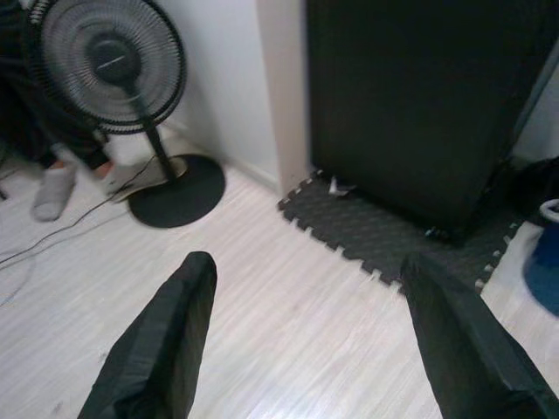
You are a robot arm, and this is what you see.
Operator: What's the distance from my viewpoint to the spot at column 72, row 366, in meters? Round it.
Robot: It's 0.83 meters away.
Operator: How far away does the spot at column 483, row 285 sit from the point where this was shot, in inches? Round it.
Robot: I'd say 33 inches.
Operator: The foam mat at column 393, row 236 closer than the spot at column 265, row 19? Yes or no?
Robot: no
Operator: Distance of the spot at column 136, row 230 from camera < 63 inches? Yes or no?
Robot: yes
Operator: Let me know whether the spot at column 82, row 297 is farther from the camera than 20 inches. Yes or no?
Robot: yes
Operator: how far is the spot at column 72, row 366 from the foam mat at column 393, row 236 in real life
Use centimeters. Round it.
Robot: Somewhere around 84 centimeters.
